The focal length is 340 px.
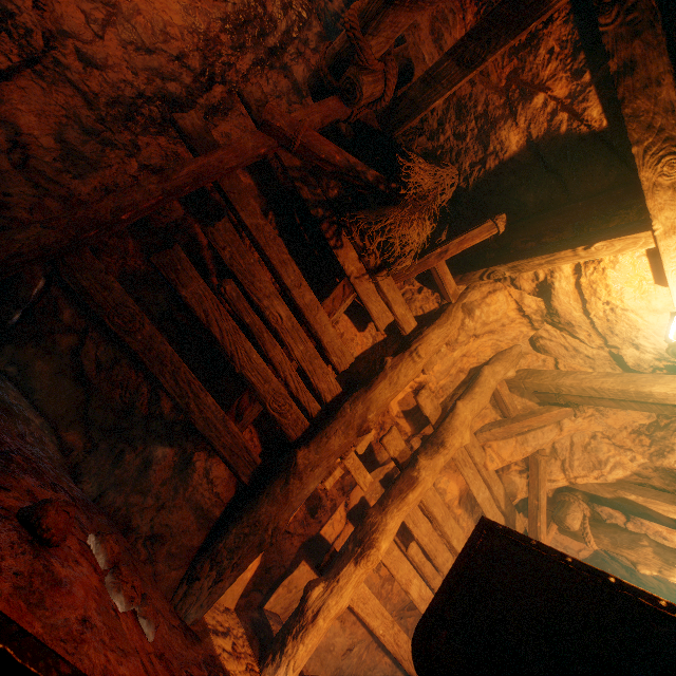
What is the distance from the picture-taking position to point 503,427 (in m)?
4.65

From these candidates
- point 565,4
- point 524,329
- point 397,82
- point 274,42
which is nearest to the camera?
point 565,4

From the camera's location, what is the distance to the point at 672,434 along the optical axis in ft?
13.1

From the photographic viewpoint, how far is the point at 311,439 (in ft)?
10.2

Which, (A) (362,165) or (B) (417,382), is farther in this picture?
(B) (417,382)

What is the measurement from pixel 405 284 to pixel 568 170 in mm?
1962

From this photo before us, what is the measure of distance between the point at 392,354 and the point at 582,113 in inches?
105

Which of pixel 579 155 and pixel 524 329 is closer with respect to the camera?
pixel 579 155

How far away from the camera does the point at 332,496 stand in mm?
4062

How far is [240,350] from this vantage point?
2.95 meters

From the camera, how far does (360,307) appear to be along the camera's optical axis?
13.2ft

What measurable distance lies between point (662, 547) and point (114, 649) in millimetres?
5999

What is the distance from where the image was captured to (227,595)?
3.12 m

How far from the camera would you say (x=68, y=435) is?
2.71 m

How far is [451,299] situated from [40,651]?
4164 mm

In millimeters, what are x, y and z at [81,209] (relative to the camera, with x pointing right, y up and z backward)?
(-1707, 855, -2252)

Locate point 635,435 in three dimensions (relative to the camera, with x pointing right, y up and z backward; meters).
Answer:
(3.81, -1.25, -4.33)

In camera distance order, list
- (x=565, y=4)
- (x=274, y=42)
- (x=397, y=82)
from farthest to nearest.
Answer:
(x=274, y=42) → (x=397, y=82) → (x=565, y=4)

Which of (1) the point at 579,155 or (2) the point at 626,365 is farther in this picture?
(2) the point at 626,365

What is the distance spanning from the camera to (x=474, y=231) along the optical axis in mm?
3656

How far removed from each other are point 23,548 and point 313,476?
2.06 m

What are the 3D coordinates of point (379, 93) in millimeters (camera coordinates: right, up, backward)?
(406, 2378, -3287)

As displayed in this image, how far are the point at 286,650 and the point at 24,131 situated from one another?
4613 millimetres
